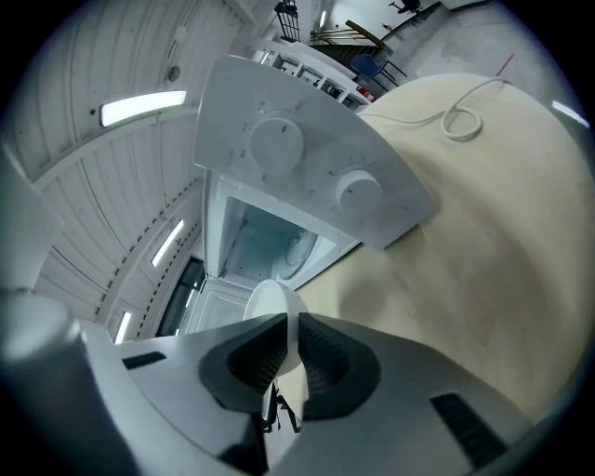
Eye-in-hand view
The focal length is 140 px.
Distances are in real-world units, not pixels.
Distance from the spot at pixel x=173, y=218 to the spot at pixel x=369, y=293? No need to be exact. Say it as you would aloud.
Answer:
Three hundred ninety-six centimetres.
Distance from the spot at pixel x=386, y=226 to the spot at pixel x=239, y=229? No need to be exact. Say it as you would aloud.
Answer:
Forty-seven centimetres.
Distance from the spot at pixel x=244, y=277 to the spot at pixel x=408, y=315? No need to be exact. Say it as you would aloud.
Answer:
Forty centimetres.
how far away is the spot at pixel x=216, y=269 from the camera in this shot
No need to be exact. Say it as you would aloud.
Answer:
Thirty-two centimetres.
